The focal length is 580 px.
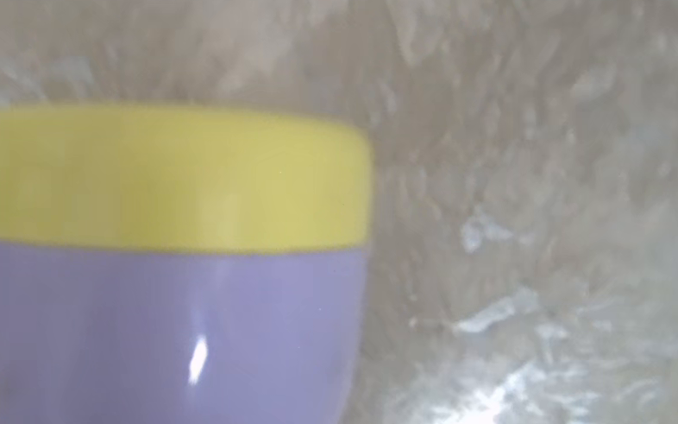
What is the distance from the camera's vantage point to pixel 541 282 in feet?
0.412

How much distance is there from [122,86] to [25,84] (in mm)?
20

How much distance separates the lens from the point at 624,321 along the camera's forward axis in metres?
0.129

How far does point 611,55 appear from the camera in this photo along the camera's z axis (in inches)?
4.92

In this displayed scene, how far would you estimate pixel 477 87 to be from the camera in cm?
12.1

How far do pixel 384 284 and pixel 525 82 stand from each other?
0.040m

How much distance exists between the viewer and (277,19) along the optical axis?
0.114 metres

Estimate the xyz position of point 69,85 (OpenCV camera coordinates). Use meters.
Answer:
(-0.051, -0.024, 0.107)

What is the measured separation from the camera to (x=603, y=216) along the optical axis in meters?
0.127

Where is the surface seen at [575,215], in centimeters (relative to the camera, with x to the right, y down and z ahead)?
(3.9, 0.2, 12.6)

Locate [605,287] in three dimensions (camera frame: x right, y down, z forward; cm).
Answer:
(4.5, 1.4, 12.8)

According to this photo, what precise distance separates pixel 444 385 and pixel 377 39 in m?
0.062

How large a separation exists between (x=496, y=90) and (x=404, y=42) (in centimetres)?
1.8

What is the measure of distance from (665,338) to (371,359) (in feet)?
0.168

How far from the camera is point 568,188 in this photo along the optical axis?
12.5 centimetres

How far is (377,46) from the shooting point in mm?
118

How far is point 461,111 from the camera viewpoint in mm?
121
